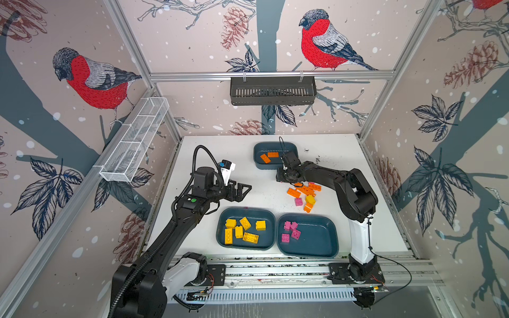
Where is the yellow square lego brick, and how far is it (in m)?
(260, 225), 0.853 m
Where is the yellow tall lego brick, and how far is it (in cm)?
(239, 229), 83.9 cm
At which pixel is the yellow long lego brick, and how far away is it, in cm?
(228, 232), 85.2 cm
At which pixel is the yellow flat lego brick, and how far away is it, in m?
(244, 221), 0.877 m
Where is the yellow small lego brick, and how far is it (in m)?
(310, 199), 0.938 m
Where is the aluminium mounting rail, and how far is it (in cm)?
(267, 275), 75.3 cm
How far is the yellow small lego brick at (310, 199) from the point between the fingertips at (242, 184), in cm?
35.9
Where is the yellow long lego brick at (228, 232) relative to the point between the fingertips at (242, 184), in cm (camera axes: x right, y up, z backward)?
-6.8, -21.9, -5.2
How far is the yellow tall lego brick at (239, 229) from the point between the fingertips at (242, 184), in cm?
20.8
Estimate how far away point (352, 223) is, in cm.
59.1
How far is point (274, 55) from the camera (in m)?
0.923
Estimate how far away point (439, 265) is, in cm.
75.5
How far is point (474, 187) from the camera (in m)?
0.599
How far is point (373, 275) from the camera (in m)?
0.718
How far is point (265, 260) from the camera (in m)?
0.798
